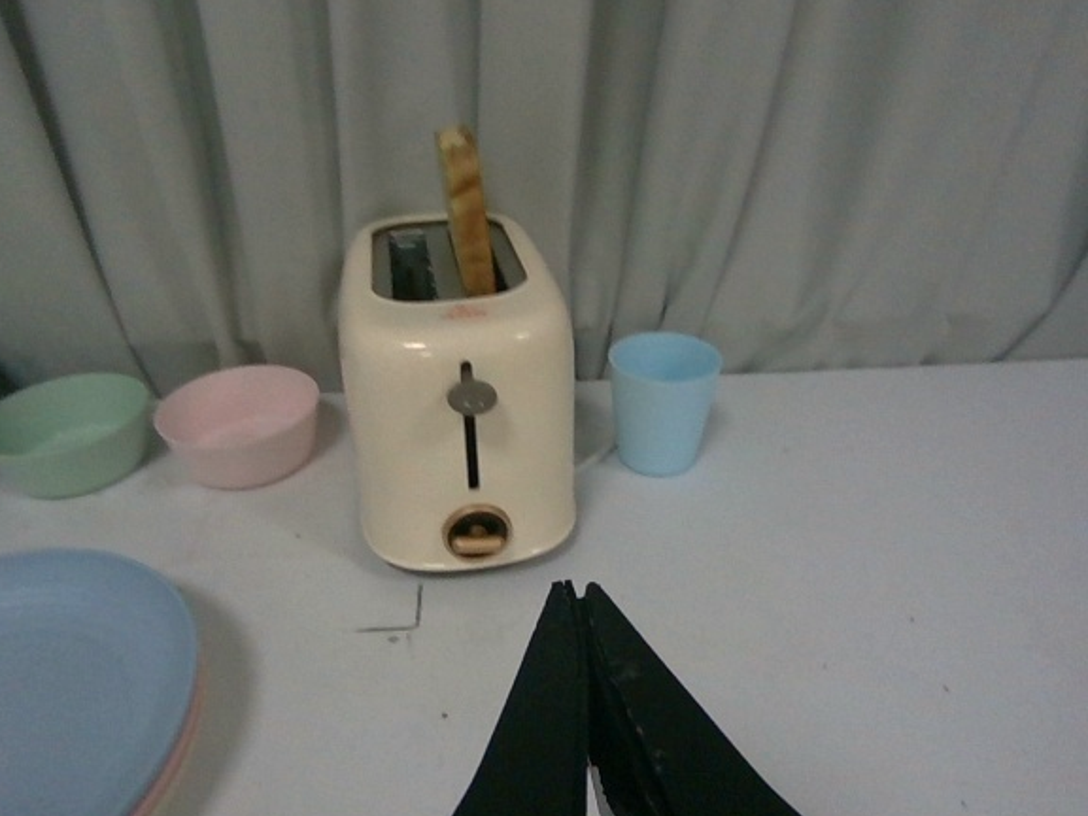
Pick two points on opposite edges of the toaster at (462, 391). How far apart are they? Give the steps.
True span ~ 12.3 cm
Edge pixels: (346, 399), (573, 384)
Apparent span = sqrt((573 - 346)**2 + (399 - 384)**2) = 227 px
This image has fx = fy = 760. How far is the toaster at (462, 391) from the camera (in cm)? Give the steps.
Depth = focal length * true span / apparent span = 760 * 12.3 / 227 = 41.2 cm
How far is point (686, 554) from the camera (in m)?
0.470
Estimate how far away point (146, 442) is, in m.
0.578
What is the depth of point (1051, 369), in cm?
65.9
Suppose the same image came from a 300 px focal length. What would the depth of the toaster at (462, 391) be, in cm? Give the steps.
Depth = focal length * true span / apparent span = 300 * 12.3 / 227 = 16.3 cm
